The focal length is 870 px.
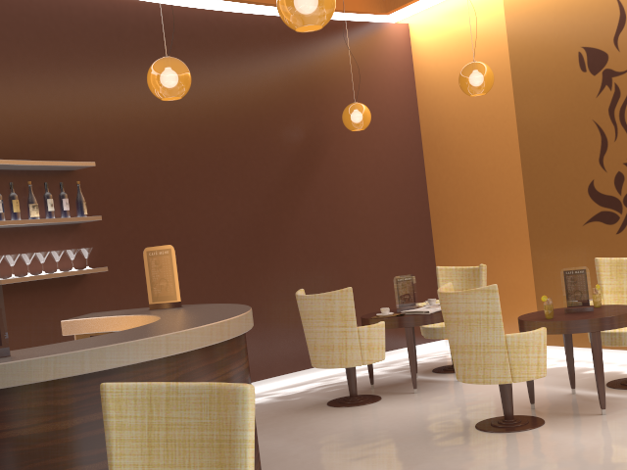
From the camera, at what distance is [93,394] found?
364cm

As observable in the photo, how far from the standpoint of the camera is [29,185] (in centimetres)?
671

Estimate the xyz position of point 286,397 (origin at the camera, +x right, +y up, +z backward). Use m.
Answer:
(-0.25, -1.52, -8.11)

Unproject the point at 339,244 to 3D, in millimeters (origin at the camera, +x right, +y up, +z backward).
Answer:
(281, -102, -9386)

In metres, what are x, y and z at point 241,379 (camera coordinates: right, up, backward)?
(-0.38, -0.75, -4.52)

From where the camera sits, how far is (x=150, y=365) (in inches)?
151

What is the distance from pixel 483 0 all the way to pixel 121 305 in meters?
4.83

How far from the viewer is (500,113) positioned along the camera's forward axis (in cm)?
901

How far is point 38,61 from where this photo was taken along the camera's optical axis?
7093 millimetres

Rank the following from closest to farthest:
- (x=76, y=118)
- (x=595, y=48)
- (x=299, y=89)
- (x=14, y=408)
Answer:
(x=14, y=408) < (x=76, y=118) < (x=595, y=48) < (x=299, y=89)

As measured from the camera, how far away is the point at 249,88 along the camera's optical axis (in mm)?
8830

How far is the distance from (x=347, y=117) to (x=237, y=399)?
6393 millimetres

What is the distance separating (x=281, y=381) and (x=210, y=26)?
3634 mm

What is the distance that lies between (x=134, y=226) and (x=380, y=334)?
2382 mm

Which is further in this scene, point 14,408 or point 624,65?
point 624,65

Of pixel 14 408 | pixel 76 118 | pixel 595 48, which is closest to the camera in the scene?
pixel 14 408

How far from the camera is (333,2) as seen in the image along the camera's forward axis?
435 cm

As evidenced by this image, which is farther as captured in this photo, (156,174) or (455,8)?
(455,8)

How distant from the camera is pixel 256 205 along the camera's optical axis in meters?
8.77

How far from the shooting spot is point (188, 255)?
26.8 ft

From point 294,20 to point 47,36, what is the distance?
3598mm

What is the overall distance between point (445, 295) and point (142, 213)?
3.16 meters

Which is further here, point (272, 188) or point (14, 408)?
point (272, 188)
